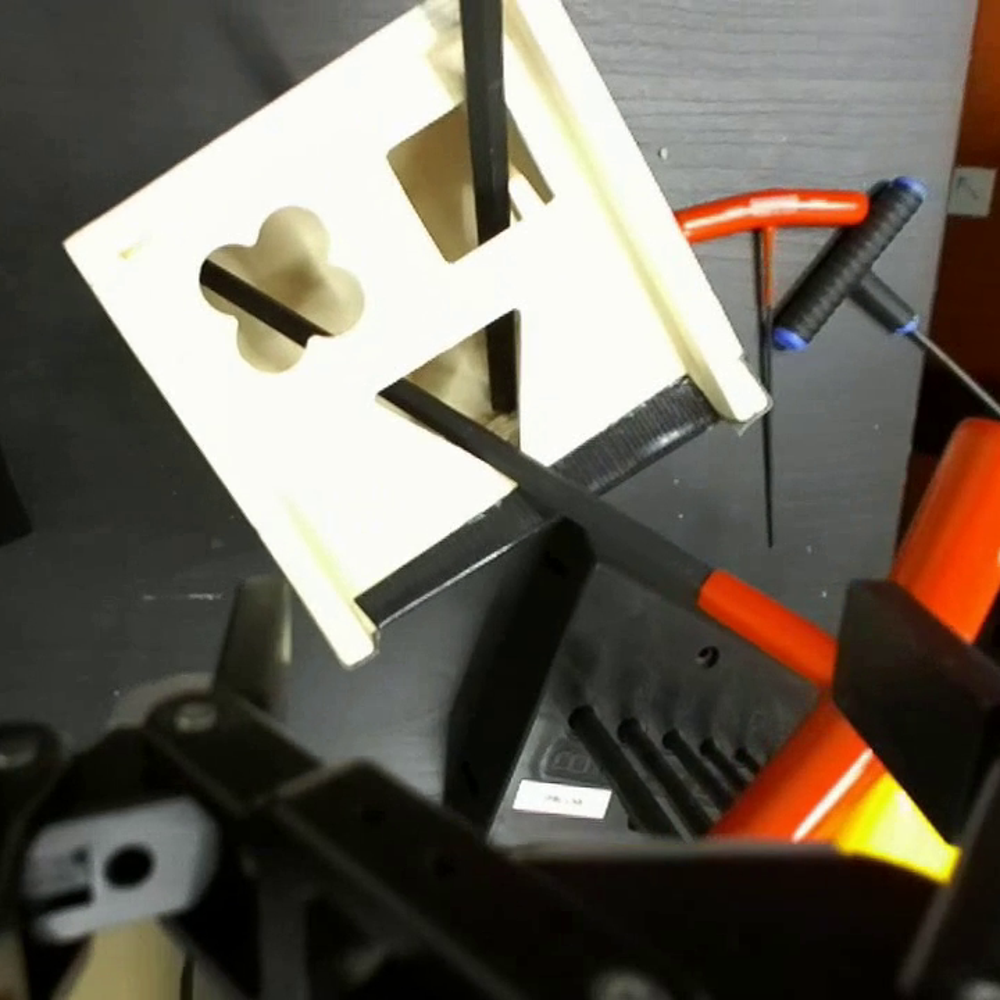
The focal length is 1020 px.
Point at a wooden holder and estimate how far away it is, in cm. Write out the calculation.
Position in the image: (307, 452)
Endpoints: (199, 449), (651, 171)
Span in pixels = sqrt((651 - 199)**2 + (449 - 171)**2) = 531 px
Actual span ~ 13.8 cm
Depth = focal length * actual span / span in pixels = 1020 * 13.8 / 531 = 26.5 cm
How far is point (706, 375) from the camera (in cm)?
27.9
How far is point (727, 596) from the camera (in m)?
0.25
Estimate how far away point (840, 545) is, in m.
0.44
